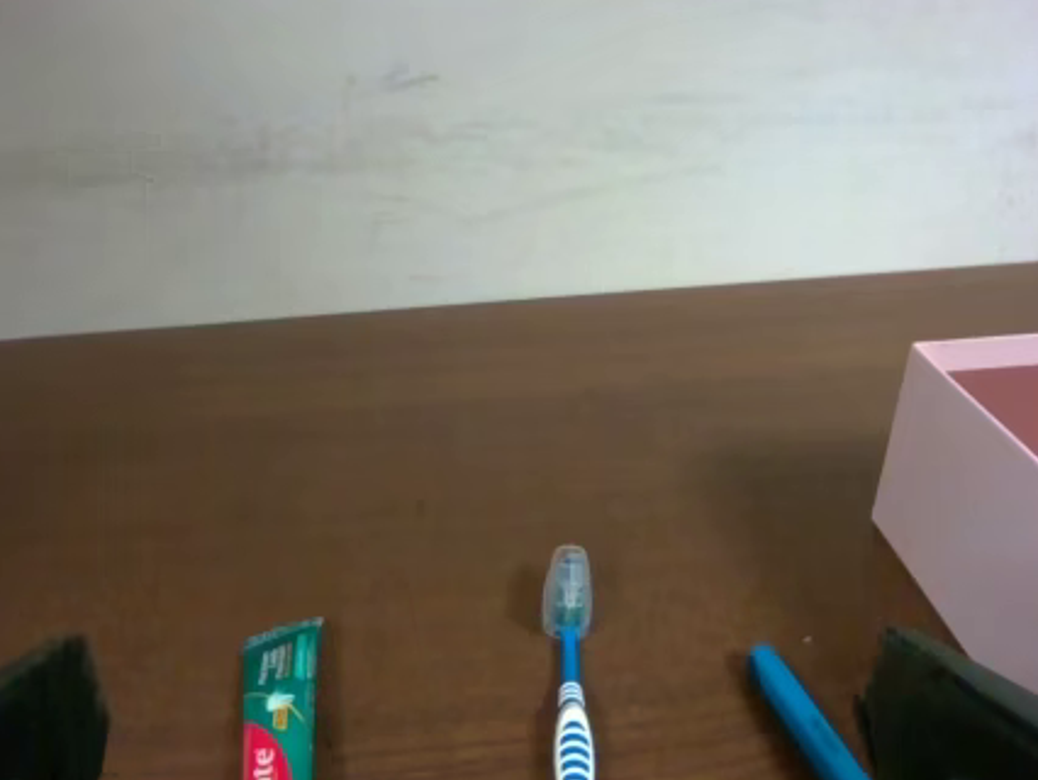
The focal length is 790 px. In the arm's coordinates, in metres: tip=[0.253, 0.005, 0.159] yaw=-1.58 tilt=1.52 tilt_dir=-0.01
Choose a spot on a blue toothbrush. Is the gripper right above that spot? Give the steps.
Blue toothbrush: pixel (566, 595)
Going straight down, the gripper lands: below the image
Gap right in the image: about 0.021 m
Gap up in the image: about 0.173 m
Image right, in the arm's axes = (cos(yaw), sin(yaw)) = (cos(-1.58), sin(-1.58)) = (-0.009, -1.000)
Image up, in the arm's axes = (-sin(yaw), cos(yaw)) = (1.000, -0.009)
Move = gap right * image right + gap up * image up = 0.021 * (-0.009, -1.000) + 0.173 * (1.000, -0.009) = (0.173, -0.023) m
New position = tip + move = (0.253, 0.005) + (0.173, -0.023) = (0.426, -0.018) m
Length of the move = sqrt(0.173^2 + (-0.023)^2) = 0.175 m
Lined up (within 0.02 m)? 0.175 >= 0.02, so no
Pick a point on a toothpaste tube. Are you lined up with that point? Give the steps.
Toothpaste tube: pixel (283, 649)
Going straight down, the gripper lands: below the image
Gap right in the image: about -0.091 m
Gap up in the image: about 0.156 m
Image right, in the arm's axes = (cos(yaw), sin(yaw)) = (cos(-1.58), sin(-1.58)) = (-0.009, -1.000)
Image up, in the arm's axes = (-sin(yaw), cos(yaw)) = (1.000, -0.009)
Move = gap right * image right + gap up * image up = -0.091 * (-0.009, -1.000) + 0.156 * (1.000, -0.009) = (0.157, 0.090) m
New position = tip + move = (0.253, 0.005) + (0.157, 0.090) = (0.410, 0.095) m
Length of the move = sqrt(0.157^2 + 0.090^2) = 0.181 m
Lined up (within 0.02 m)? 0.181 >= 0.02, so no
